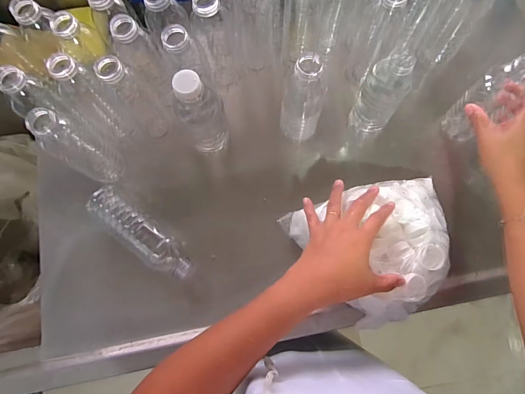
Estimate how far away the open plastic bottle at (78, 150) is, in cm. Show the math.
Edge pixels: (26, 115), (121, 176)
Physical size ≈ 15.5 cm
Size in pixels = √((121 - 26)² + (176 - 115)²) = 113 px
Focal length ≈ 340 px
Distance from the camera = focal length · physical size / size in pixels = 340 · 15.5 / 113 = 46.6 cm
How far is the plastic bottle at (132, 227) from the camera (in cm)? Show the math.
Edge pixels: (92, 195), (189, 276)
Physical size ≈ 19.0 cm
Size in pixels = √((189 - 92)² + (276 - 195)²) = 126 px
Distance from the camera = focal length · physical size / size in pixels = 340 · 19.0 / 126 = 51.3 cm
